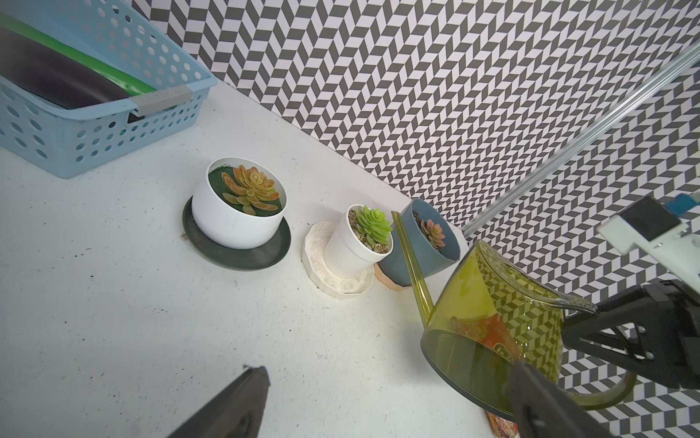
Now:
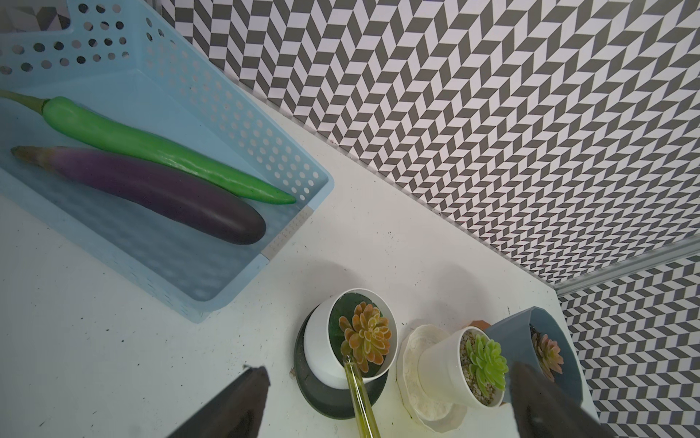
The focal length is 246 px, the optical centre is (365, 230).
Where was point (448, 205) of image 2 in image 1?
[353, 148]
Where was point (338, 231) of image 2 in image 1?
[237, 147]
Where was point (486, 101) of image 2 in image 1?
[360, 37]
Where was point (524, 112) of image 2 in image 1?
[392, 49]
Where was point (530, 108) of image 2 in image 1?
[396, 45]
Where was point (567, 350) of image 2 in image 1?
[448, 230]
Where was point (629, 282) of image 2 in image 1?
[506, 208]
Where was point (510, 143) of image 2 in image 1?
[388, 80]
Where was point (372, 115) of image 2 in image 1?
[263, 50]
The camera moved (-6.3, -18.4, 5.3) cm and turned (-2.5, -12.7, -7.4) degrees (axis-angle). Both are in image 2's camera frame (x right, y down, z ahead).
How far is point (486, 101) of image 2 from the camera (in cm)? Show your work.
In image 1: (360, 37)
Lens distortion: small, but non-square pixels can throw off triangulation
Depth by eye ≈ 43.6 cm
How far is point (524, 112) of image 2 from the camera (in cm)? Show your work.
In image 1: (392, 49)
Lens distortion: small, but non-square pixels can throw off triangulation
Depth by eye ≈ 44.7 cm
